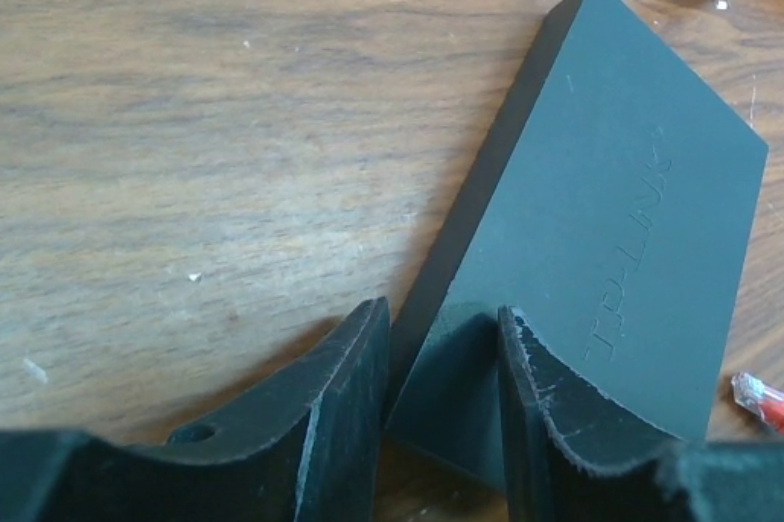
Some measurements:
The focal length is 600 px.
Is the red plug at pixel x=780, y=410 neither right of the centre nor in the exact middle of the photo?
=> no
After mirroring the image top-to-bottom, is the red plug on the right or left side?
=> right
